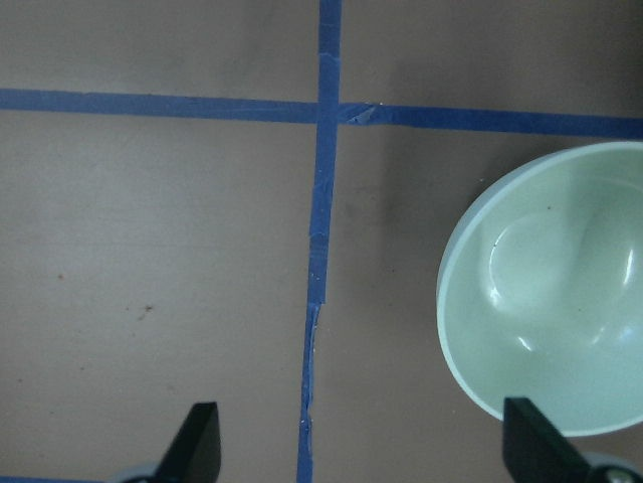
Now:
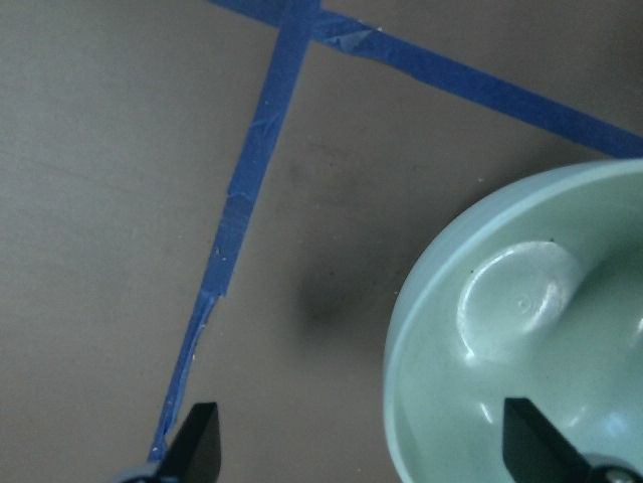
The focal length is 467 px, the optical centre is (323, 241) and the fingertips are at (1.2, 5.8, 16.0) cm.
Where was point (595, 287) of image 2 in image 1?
[596, 233]
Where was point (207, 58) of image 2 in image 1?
[276, 155]
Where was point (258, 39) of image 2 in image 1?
[304, 134]
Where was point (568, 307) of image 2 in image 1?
[578, 253]
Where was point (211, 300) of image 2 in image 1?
[316, 308]
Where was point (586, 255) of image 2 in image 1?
[580, 212]
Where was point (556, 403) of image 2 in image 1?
[587, 327]
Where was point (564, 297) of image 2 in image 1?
[571, 247]
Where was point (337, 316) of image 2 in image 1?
[404, 300]
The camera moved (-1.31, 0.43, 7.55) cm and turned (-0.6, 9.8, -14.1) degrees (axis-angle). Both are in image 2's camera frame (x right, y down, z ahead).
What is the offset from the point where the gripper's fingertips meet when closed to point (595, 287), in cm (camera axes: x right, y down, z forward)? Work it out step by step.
Match in image 1: (596, 233)
Lens distortion: small
With the camera's turn undone = (596, 233) rotated by (0.6, -9.8, 14.1) degrees = (493, 281)
Disparity in x = 493 - 595 = -102 px
Pixels from centre = 493 - 323 = 170 px
Depth = (focal length × move right - pixels from centre × move ahead) / disparity = (467 × (-1.31) - 170 × 7.55) / (-102) = (-611.77 - 1283.5) / (-102) = -1895.27 / (-102) = 18.6 cm
Right of the camera = (x - centre x) × depth / focal length = (595 - 323) × 18.6 / 467 = 10.8 cm
Down from the camera = (y - centre y) × depth / focal length = (287 - 241) × 18.6 / 467 = 1.8 cm
Offset = (right, down, depth) - fingertips = (10.8, 1.8, 18.6) - (1.2, 5.8, 16.0) = (9.6, -4.0, 2.6) cm
Between the fingers? no
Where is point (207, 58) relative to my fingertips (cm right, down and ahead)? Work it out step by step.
Match in image 1: (276, 155)
Lens distortion: small
With the camera's turn undone = (276, 155) rotated by (0.6, -9.8, 14.1) degrees = (218, 128)
Disparity in y = 128 - 58 = 70 px
Pixels from centre = 128 - 241 = -113 px
Depth = (focal length × move down - pixels from centre × move ahead) / disparity = (467 × 0.43 - (-113) × 7.55) / 70 = (200.81 - (-853.15)) / 70 = 1053.96 / 70 = 15.1 cm
Right of the camera = (x - centre x) × depth / focal length = (207 - 323) × 15.1 / 467 = -3.8 cm
Down from the camera = (y - centre y) × depth / focal length = (58 - 241) × 15.1 / 467 = -5.9 cm
Offset = (right, down, depth) - fingertips = (-3.8, -5.9, 15.1) - (1.2, 5.8, 16.0) = (-5.0, -11.7, -0.9) cm
Between the fingers? no
